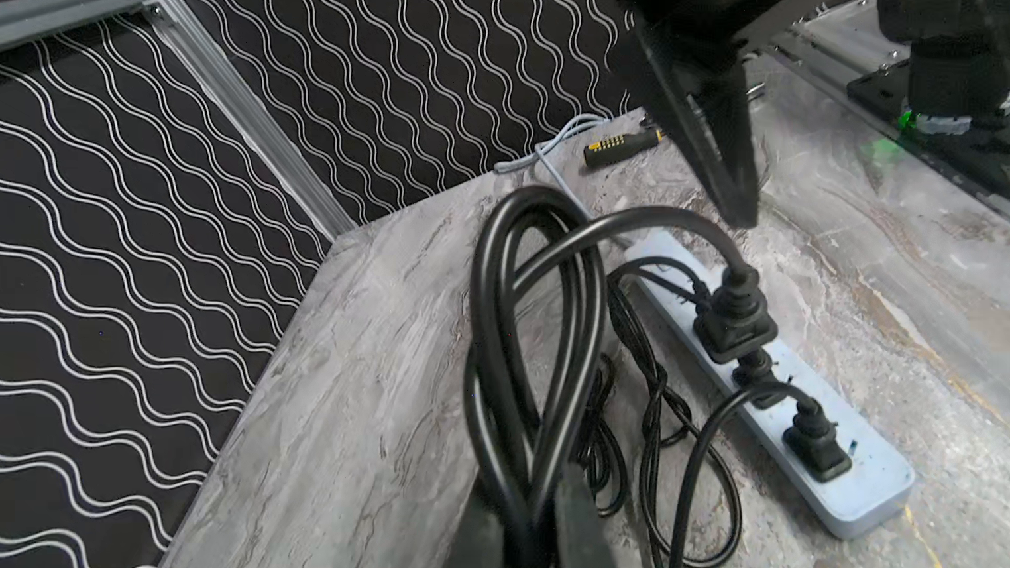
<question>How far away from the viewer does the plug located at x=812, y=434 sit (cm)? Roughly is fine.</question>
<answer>Close to 21 centimetres.</answer>
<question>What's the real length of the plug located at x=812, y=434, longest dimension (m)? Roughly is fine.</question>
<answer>Roughly 0.04 metres at its longest.</answer>
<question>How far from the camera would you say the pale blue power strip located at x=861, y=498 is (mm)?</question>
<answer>About 206 millimetres from the camera.</answer>
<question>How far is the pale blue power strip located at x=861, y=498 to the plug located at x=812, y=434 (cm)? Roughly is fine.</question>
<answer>It comes to 3 centimetres.</answer>
